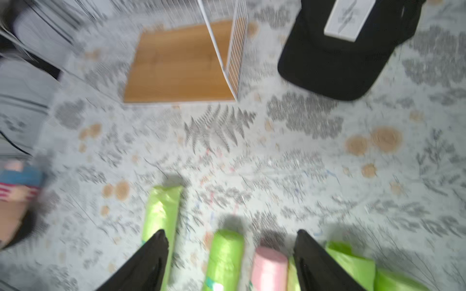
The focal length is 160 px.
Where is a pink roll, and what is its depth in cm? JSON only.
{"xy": [269, 275], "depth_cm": 21.6}
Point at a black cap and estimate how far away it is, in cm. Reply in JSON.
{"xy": [335, 67], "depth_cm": 27.7}
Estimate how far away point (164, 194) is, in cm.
28.2
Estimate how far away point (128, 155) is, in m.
0.38
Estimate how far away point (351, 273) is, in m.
0.20
